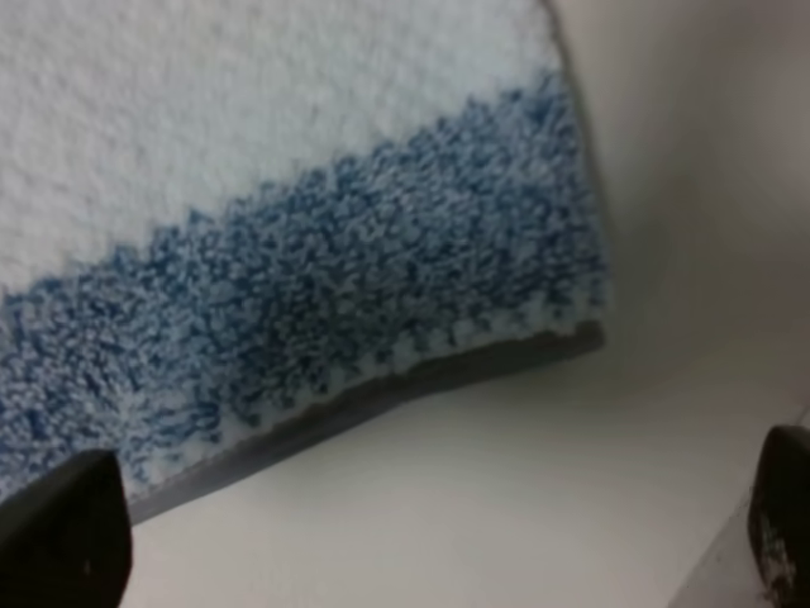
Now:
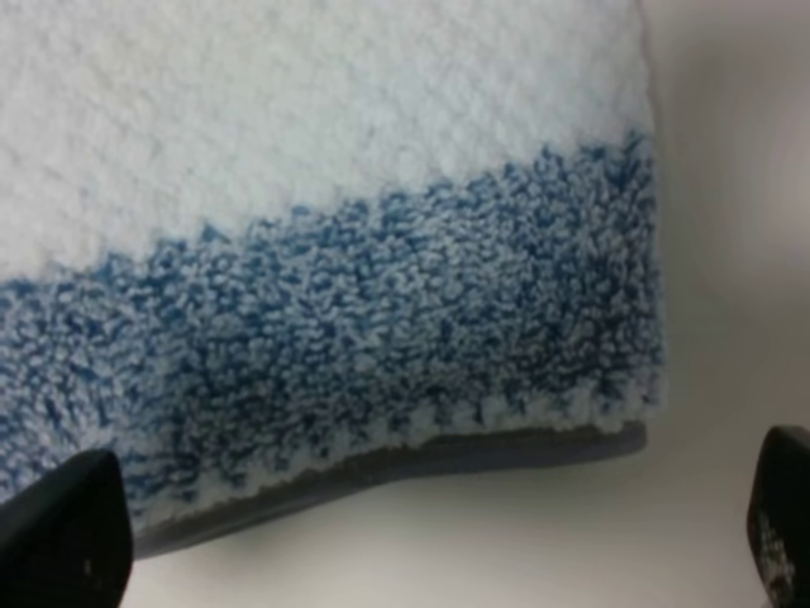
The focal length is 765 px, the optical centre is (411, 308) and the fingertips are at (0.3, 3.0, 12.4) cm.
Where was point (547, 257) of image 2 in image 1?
[488, 193]
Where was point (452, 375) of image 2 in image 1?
[424, 308]
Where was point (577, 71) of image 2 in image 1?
[483, 29]
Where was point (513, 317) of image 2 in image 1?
[468, 250]
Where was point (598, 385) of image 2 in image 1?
[547, 295]
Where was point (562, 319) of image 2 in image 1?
[509, 244]
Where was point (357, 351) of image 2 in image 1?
[336, 297]
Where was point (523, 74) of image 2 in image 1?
[438, 39]
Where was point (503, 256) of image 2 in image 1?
[450, 198]
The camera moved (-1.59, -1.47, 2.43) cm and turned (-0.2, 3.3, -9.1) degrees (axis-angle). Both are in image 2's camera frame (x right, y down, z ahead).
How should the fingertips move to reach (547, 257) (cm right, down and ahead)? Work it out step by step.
Match in image 1: (488, 193)
Lens distortion: small
With the camera's turn undone = (488, 193) rotated by (0.2, -3.3, 9.1) degrees = (461, 201)
Shift in x = 461 - 547 = -86 px
Pixels from centre = 461 - 411 = 50 px
Depth = (focal length * move right - pixels from centre * move ahead) / shift = (765 * (-1.59) - 50 * 2.43) / (-86) = (-1216.35 - 121.5) / (-86) = -1337.85 / (-86) = 15.6 cm
Right of the camera = (x - centre x) * depth / focal length = (547 - 411) * 15.6 / 765 = 2.8 cm
Down from the camera = (y - centre y) * depth / focal length = (257 - 308) * 15.6 / 765 = -1.0 cm
Offset = (right, down, depth) - fingertips = (2.8, -1.0, 15.6) - (0.3, 3.0, 12.4) = (2.5, -4.0, 3.2) cm
Would closing now pinch that exact spot? no
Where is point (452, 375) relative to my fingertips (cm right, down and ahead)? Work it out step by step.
Match in image 1: (424, 308)
Lens distortion: small
With the camera's turn undone = (424, 308) rotated by (0.2, -3.3, 9.1) degrees = (380, 304)
Shift in x = 380 - 452 = -72 px
Pixels from centre = 380 - 411 = -31 px
Depth = (focal length * move right - pixels from centre * move ahead) / shift = (765 * (-1.59) - (-31) * 2.43) / (-72) = (-1216.35 - (-75.33)) / (-72) = -1141.02 / (-72) = 15.8 cm
Right of the camera = (x - centre x) * depth / focal length = (452 - 411) * 15.8 / 765 = 0.8 cm
Down from the camera = (y - centre y) * depth / focal length = (375 - 308) * 15.8 / 765 = 1.4 cm
Offset = (right, down, depth) - fingertips = (0.8, 1.4, 15.8) - (0.3, 3.0, 12.4) = (0.5, -1.6, 3.4) cm
Would closing now pinch that exact spot? no
